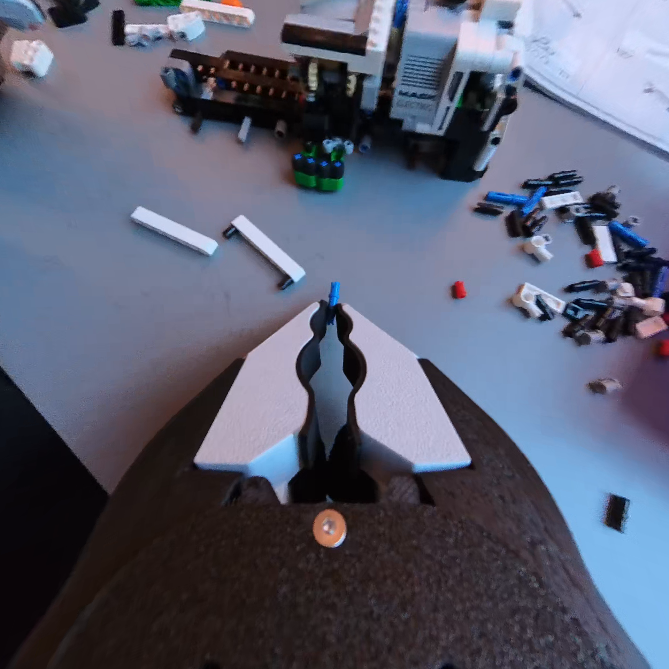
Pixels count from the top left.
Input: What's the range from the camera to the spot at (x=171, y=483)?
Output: 6.0 cm
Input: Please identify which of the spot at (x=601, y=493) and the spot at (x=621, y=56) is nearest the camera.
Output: the spot at (x=601, y=493)
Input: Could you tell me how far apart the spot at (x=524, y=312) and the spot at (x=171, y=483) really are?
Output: 18.4 cm
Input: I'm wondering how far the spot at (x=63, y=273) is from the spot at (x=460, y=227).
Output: 24.2 cm
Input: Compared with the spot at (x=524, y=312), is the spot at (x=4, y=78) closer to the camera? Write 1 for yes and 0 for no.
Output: 0
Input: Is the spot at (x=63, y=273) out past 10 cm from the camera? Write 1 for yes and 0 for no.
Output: 1
